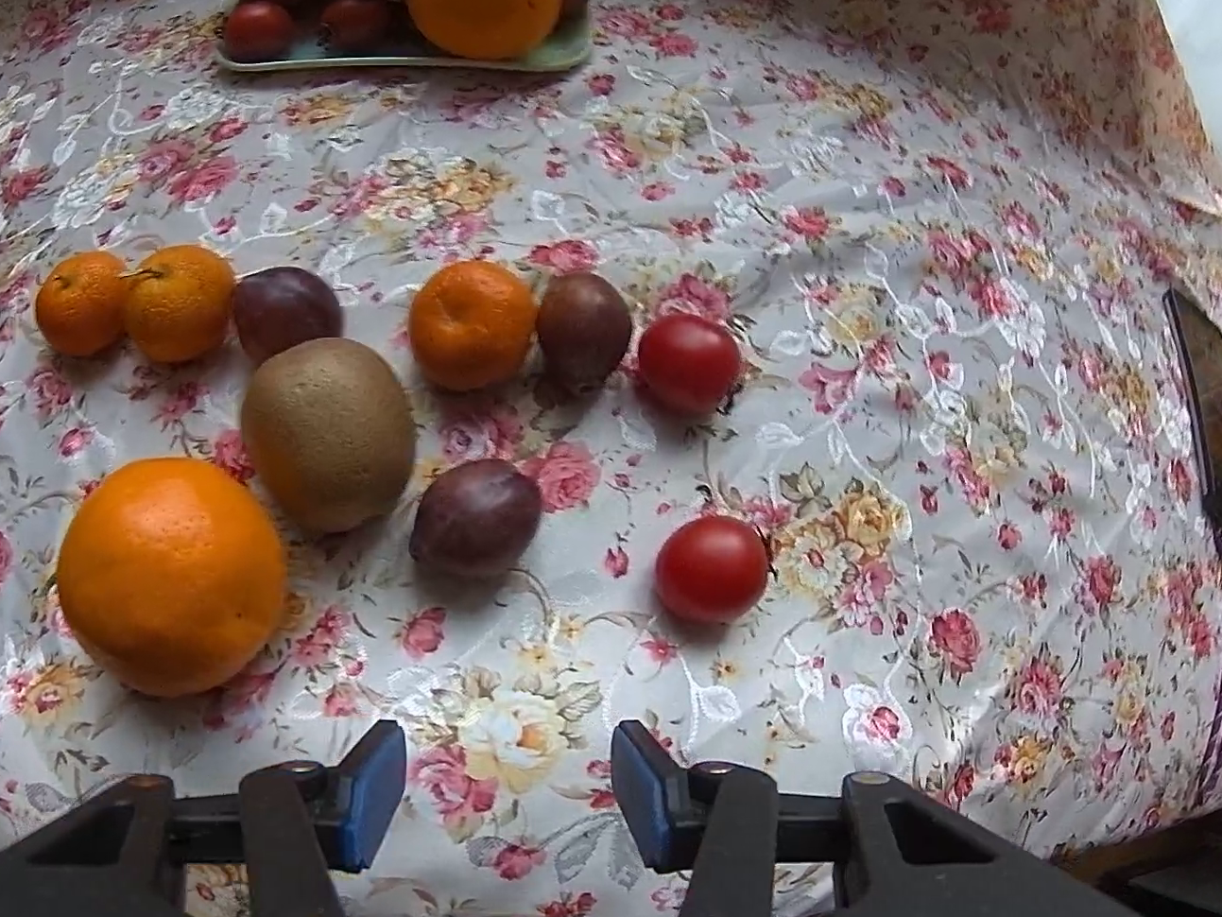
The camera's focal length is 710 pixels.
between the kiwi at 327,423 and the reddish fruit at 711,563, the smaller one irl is the reddish fruit.
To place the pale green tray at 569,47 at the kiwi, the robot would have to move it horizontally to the left in the image.
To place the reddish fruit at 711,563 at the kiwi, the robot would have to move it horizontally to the left in the image.
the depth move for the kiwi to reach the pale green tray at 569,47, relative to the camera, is farther
